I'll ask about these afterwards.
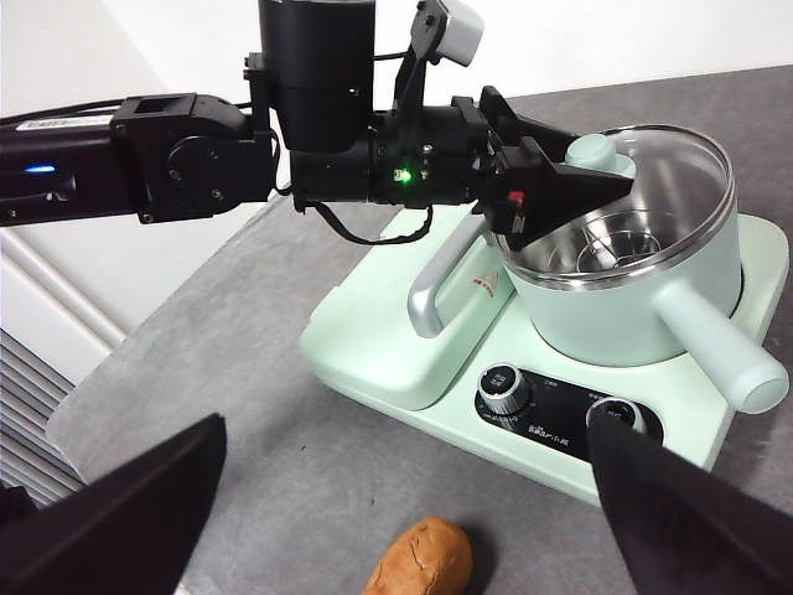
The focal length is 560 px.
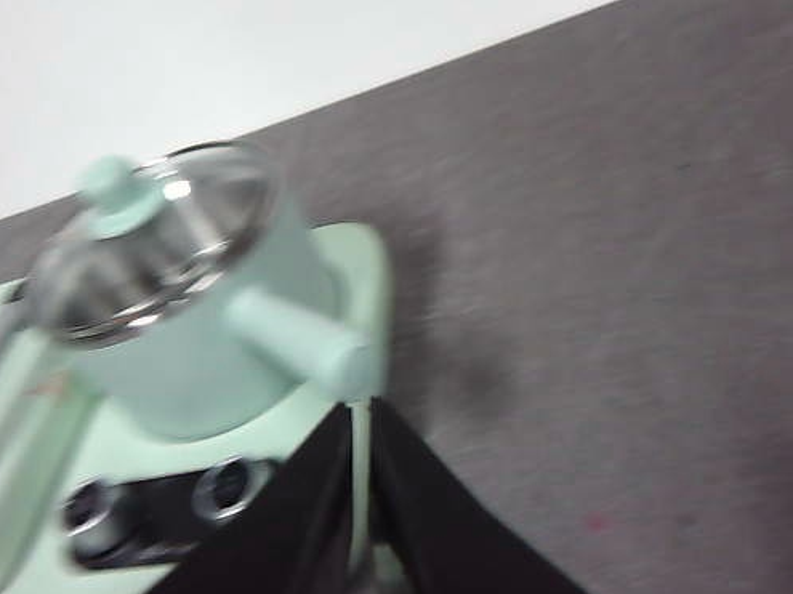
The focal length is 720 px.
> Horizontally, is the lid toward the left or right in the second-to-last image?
right
